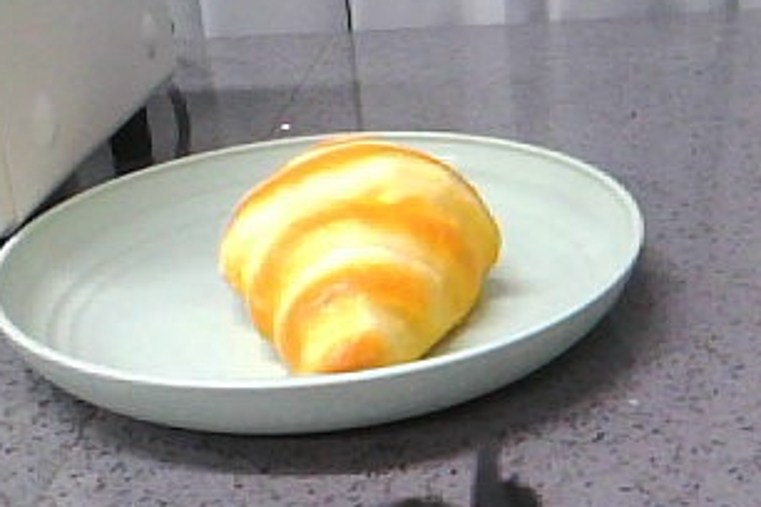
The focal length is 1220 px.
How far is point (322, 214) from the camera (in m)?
0.34
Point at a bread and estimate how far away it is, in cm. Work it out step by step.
Pixel: (361, 252)
Endpoints: (258, 332), (463, 179)
Size in pixels = sqrt((463 - 258)**2 + (332 - 179)**2) = 256 px
Actual size ~ 7.5 cm
Distance = focal length * actual size / size in pixels = 1220 * 7.5 / 256 = 35.7 cm
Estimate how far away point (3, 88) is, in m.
0.38
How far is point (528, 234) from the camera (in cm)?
41.5
